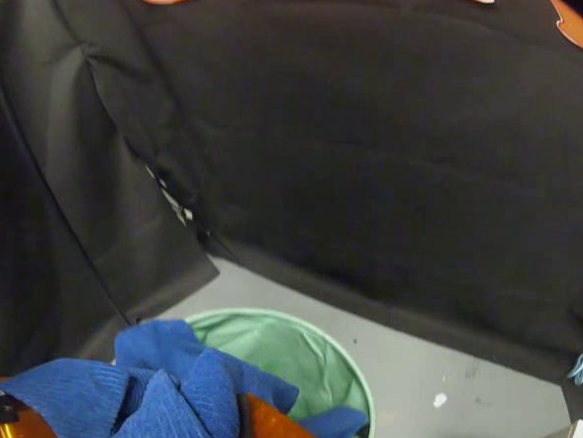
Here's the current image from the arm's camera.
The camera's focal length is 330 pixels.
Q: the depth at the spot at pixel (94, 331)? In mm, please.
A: 821 mm.
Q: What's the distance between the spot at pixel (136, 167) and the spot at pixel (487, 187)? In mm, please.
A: 887 mm.
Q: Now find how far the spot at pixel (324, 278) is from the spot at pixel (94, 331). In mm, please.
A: 776 mm.
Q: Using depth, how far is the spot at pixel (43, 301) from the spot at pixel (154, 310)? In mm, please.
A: 369 mm.
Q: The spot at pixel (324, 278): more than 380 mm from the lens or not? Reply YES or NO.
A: YES.
